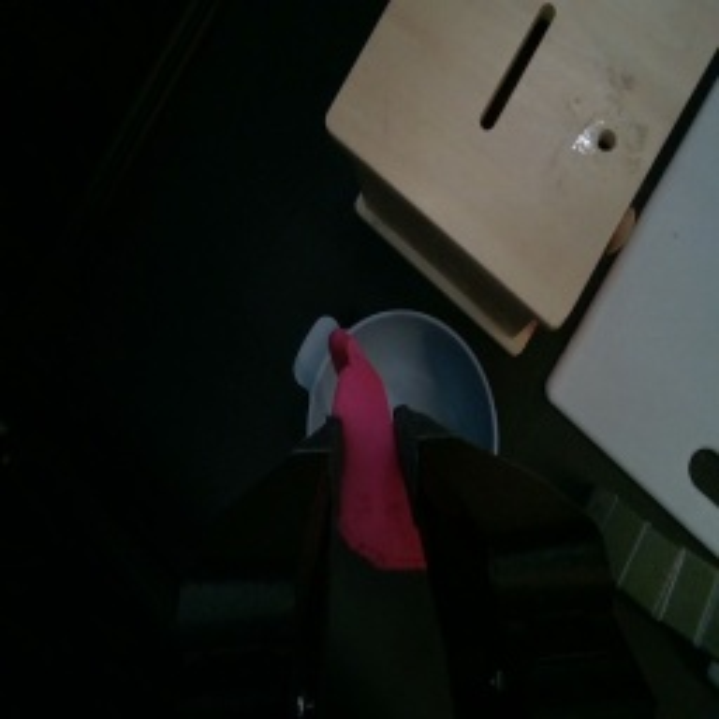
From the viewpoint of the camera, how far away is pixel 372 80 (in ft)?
0.843

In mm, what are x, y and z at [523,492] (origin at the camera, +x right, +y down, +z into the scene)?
(32, 19, 86)

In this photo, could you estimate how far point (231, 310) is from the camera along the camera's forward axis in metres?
0.375

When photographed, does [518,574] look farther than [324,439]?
No

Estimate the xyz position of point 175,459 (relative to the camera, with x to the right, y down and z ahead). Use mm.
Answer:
(-159, 60, 372)

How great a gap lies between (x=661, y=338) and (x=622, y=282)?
0.134ft

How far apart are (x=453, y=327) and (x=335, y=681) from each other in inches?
8.93

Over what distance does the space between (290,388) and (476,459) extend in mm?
274

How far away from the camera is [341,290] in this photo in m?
0.362

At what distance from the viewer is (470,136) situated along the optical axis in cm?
24.5

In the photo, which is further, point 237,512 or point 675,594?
point 675,594

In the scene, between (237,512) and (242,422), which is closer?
(237,512)

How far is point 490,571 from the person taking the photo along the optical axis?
0.243 feet

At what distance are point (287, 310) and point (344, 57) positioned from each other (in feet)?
0.561

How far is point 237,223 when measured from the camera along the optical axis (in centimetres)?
38.0

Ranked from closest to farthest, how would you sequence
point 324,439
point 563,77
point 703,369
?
point 324,439
point 563,77
point 703,369

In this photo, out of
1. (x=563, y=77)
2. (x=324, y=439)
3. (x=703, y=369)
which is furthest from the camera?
(x=703, y=369)

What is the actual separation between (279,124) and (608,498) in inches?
13.33

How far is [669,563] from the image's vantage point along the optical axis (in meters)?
0.271

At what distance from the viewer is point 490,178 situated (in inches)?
9.52

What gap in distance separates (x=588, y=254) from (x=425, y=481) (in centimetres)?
17.2

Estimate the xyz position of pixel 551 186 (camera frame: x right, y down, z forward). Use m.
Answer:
(0.103, -0.073, 0.236)

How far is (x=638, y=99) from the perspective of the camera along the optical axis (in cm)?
23.1
